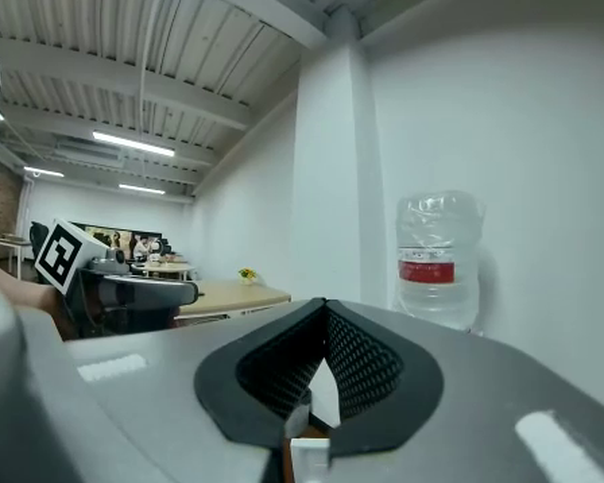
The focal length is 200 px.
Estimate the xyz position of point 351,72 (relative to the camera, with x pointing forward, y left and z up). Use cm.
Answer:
(89.9, -26.3, 96.8)

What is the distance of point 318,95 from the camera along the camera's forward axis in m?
1.12

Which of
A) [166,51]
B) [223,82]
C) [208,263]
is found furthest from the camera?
[208,263]

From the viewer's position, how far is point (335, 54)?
99.6 cm

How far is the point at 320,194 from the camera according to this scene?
3.571ft

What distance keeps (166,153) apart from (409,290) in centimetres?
327.6

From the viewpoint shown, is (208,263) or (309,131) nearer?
(309,131)

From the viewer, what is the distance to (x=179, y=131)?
295.9cm

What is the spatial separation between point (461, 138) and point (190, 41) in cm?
240.9

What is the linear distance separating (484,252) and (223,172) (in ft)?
11.87

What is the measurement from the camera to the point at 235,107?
2.24m

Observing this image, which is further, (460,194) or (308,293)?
(308,293)

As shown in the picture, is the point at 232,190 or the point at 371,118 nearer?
the point at 371,118

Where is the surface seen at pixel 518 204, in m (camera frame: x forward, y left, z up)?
(0.537, -0.849, 0.105)

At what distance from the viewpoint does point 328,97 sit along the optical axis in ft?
3.43

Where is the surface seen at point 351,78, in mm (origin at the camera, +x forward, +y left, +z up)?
(899, -259, 910)

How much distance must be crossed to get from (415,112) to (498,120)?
0.43 m

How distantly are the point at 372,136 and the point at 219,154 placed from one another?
341.4cm

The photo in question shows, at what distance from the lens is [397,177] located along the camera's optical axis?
0.96m

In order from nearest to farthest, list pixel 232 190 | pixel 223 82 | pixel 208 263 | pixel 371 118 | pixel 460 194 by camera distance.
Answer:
pixel 460 194 < pixel 371 118 < pixel 223 82 < pixel 232 190 < pixel 208 263

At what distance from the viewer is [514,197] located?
21.53 inches

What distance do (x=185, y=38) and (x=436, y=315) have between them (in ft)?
8.78

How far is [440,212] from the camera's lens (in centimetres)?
48.5
